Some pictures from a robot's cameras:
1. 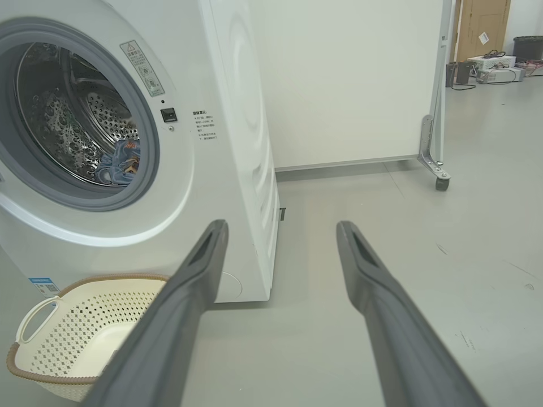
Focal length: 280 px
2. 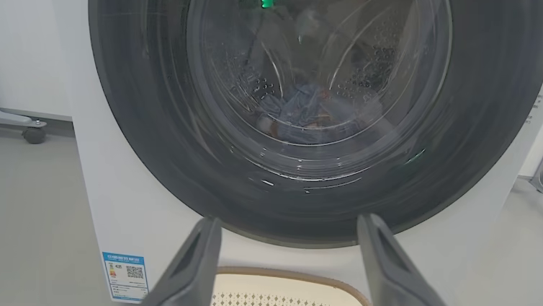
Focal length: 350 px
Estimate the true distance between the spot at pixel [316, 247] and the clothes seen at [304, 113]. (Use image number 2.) 6.9 inches
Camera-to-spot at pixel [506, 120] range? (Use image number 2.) 13.9 inches
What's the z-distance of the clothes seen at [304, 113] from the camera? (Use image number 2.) 17.4 inches
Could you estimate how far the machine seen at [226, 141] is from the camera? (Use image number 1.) 16.2 inches
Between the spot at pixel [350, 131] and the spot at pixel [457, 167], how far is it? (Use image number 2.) 5.1 inches
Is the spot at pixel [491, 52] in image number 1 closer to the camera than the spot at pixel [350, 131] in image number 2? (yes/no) no
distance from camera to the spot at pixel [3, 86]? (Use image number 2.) 41.4 inches
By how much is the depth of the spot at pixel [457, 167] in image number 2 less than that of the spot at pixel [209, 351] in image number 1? 7.2 inches
